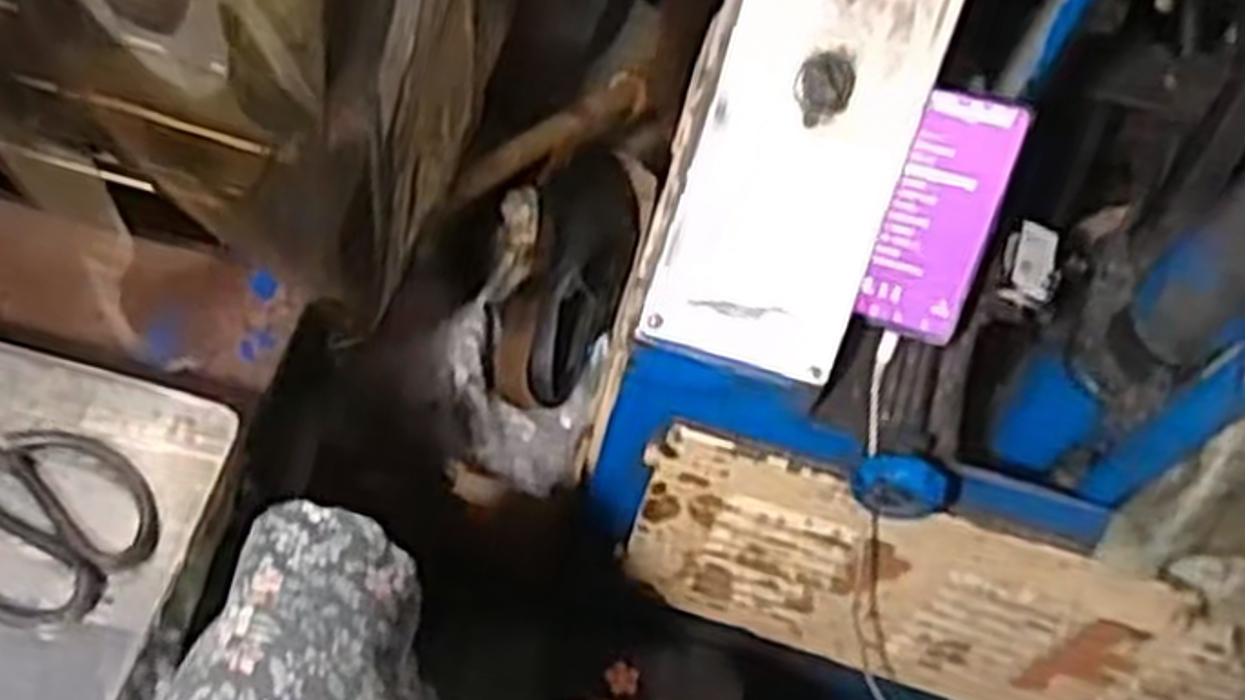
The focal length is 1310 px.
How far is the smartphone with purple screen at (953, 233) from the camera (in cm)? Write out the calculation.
Endpoints: (986, 97), (898, 335)
Physical span ≈ 16.7 cm
Apparent span = √((986 − 898)² + (335 − 97)²) = 254 px
Depth = focal length × physical span / apparent span = 1310 × 16.7 / 254 = 86.1 cm
